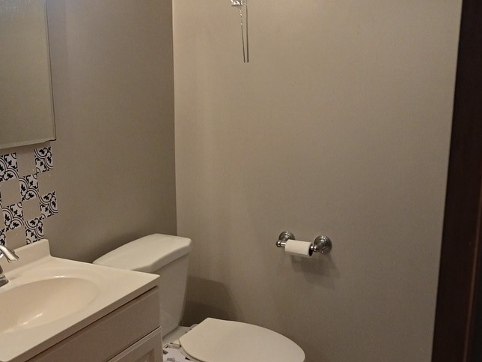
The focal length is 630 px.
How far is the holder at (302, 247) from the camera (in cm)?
250.7
